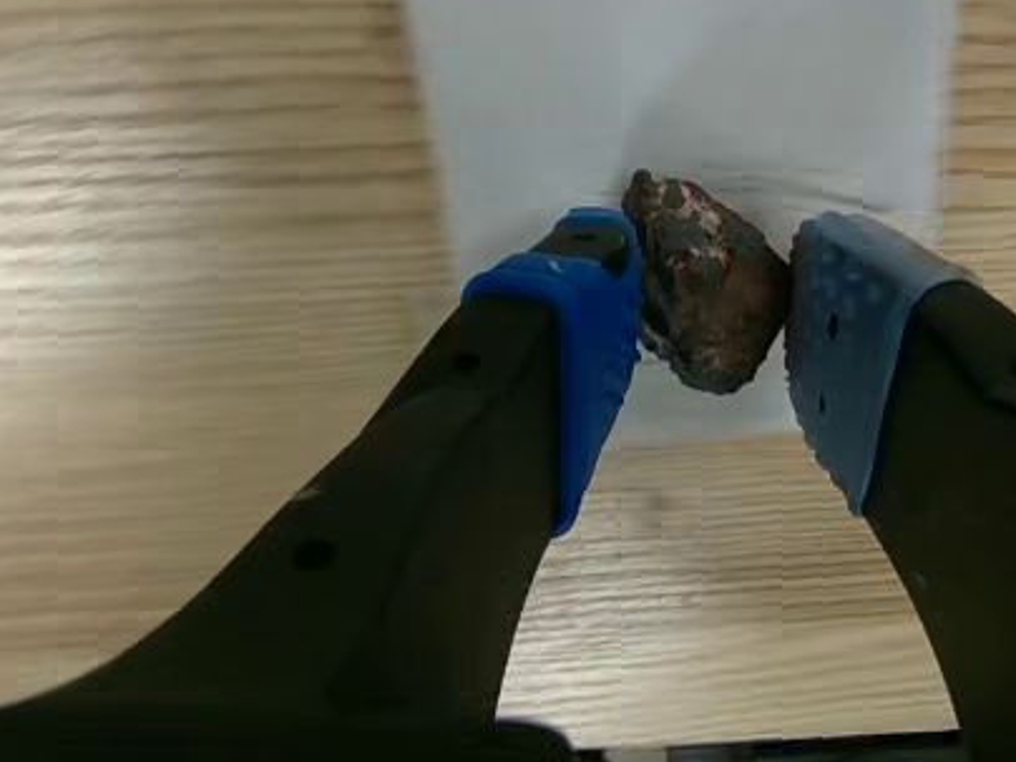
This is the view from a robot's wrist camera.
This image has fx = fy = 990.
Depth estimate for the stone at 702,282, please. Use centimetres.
approximately 13.1 centimetres
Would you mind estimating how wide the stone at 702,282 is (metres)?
approximately 0.020 metres
